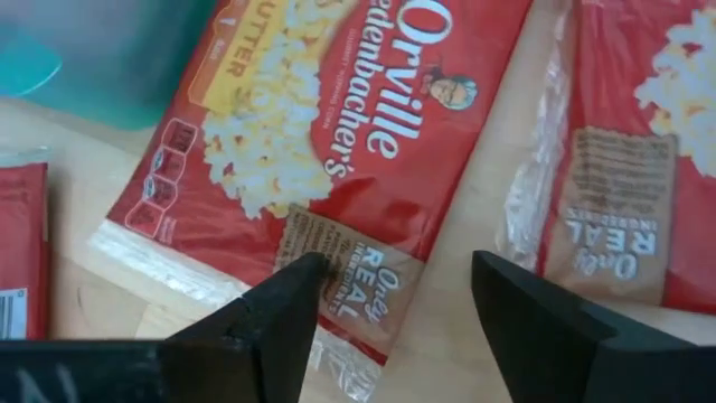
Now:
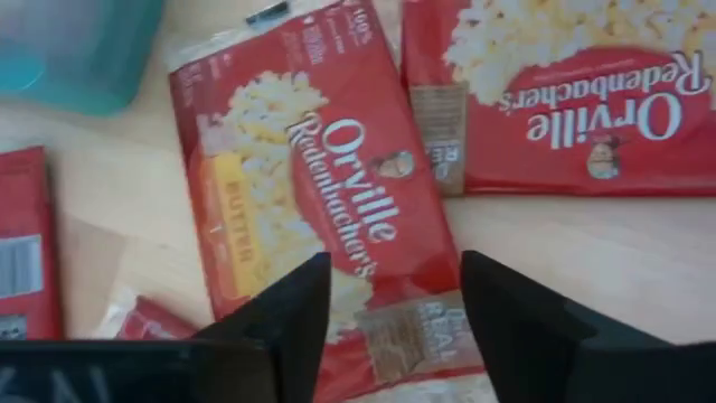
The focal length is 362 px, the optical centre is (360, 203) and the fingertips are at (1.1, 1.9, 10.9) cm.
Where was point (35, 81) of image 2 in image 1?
[44, 82]
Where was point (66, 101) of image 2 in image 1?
[80, 108]
